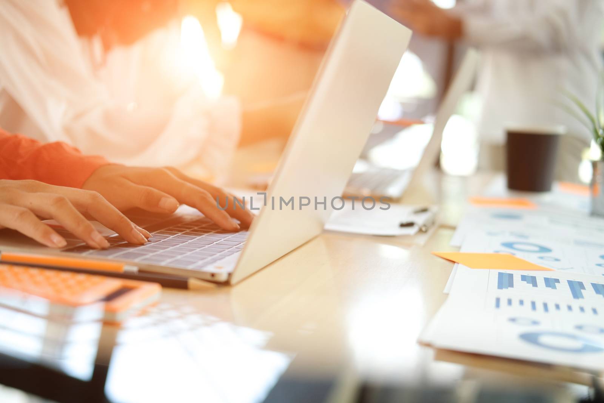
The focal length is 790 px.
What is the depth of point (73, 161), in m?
0.793
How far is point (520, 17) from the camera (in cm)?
144.4
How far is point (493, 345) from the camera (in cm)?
54.2
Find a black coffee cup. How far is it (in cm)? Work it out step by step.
Position in the image: (532, 157)
Edge pixels: (524, 191), (540, 127)
Size in pixels = √((540 − 524)² + (191 − 127)²) = 66 px
Physical size ≈ 9.3 cm
Depth = focal length × physical size ÷ size in pixels = 790 × 9.3 ÷ 66 = 111.3 cm
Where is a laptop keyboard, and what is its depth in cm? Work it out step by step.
Position in the image: (174, 244)
Edge pixels: (65, 250), (244, 241)
Size in pixels = √((244 − 65)² + (250 − 241)²) = 179 px
Physical size ≈ 15.4 cm
Depth = focal length × physical size ÷ size in pixels = 790 × 15.4 ÷ 179 = 68.0 cm
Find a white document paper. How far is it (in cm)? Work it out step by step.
Position in the image: (382, 220)
Edge pixels: (327, 222), (435, 217)
Size in pixels = √((435 − 327)² + (222 − 217)²) = 108 px
Physical size ≈ 11.7 cm
Depth = focal length × physical size ÷ size in pixels = 790 × 11.7 ÷ 108 = 85.6 cm
